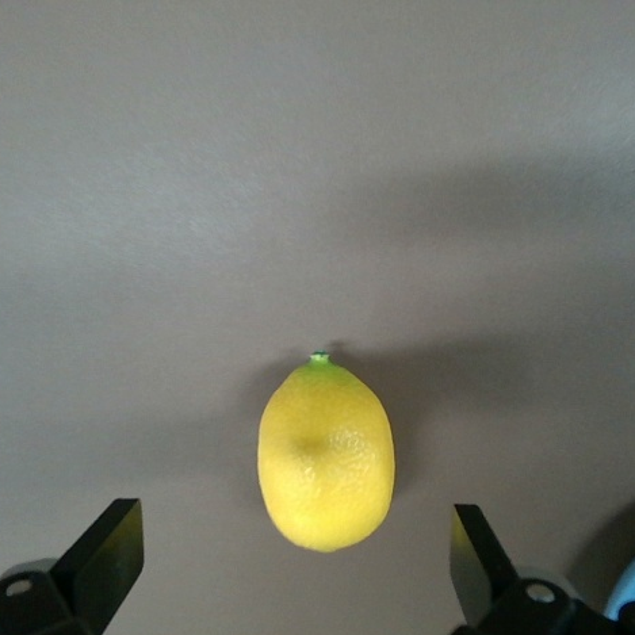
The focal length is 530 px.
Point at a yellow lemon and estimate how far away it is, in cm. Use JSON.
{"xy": [324, 450], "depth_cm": 21.6}
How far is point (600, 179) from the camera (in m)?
0.239
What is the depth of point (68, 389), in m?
0.277
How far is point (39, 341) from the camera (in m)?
0.271
